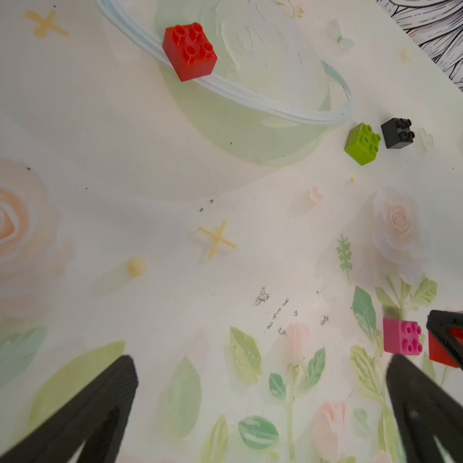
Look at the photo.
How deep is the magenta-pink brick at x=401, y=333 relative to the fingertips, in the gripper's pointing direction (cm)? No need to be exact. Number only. 13
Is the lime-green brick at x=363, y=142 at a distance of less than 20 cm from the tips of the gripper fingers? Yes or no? no
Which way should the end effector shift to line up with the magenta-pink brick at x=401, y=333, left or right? right
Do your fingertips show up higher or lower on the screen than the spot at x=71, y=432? higher
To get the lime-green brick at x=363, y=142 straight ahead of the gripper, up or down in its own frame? up
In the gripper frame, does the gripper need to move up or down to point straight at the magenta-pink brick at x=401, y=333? down
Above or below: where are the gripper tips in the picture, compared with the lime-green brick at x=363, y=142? below
